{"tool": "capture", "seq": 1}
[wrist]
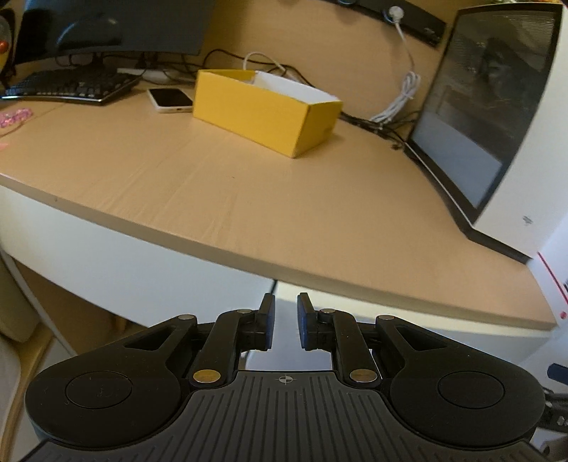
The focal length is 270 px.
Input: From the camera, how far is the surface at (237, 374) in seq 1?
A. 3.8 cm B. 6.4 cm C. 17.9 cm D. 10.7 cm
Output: B.
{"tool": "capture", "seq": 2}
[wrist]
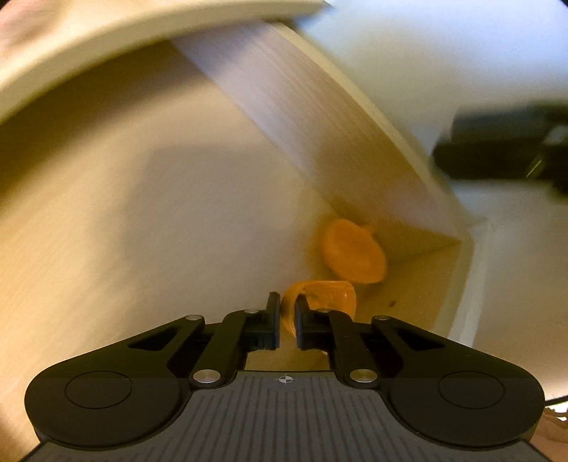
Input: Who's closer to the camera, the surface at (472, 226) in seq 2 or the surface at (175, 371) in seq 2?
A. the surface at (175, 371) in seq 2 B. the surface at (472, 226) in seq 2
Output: A.
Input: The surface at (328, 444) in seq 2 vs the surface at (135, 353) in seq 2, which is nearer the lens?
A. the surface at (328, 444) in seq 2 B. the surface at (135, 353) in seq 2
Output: A.
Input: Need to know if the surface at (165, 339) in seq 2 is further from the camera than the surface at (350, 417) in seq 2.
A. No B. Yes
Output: B.
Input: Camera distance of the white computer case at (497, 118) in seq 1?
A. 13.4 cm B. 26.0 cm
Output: B.
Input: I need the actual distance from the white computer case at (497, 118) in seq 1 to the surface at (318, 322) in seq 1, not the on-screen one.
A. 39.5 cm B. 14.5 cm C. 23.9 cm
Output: A.
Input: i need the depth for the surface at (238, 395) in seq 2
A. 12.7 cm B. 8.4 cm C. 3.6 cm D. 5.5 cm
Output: D.
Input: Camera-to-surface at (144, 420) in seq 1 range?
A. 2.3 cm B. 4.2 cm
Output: B.
